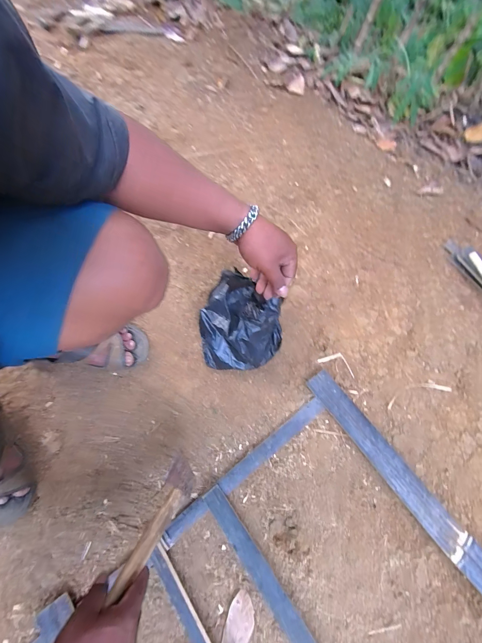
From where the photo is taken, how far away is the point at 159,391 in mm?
621

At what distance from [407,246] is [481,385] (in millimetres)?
355

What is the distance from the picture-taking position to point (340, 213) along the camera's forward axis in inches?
31.01

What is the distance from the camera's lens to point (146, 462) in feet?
1.876

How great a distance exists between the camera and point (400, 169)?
0.883 m

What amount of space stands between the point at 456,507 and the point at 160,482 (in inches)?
22.11

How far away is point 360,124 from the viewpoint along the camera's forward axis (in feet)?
3.290

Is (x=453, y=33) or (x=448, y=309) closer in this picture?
(x=448, y=309)

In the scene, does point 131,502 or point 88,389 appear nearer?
point 131,502

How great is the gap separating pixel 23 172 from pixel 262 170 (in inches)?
30.18

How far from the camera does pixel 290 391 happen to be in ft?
2.037

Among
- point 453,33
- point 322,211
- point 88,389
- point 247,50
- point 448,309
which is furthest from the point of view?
point 247,50

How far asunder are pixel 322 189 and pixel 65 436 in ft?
2.810

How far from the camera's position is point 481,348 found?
25.69 inches

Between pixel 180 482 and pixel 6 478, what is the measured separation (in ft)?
1.099

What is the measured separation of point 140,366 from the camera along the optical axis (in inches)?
25.22

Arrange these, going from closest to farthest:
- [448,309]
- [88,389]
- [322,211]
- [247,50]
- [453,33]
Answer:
[88,389], [448,309], [322,211], [453,33], [247,50]

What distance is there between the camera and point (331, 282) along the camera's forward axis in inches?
28.06

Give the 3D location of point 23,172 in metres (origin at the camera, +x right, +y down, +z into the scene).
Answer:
(-0.140, -0.096, 0.188)

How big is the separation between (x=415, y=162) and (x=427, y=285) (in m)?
0.477

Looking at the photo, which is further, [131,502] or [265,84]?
[265,84]

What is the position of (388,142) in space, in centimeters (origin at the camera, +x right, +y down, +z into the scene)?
(47.3, -57.6, 94.3)

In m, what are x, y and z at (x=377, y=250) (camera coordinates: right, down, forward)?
(0.343, -0.178, 0.736)
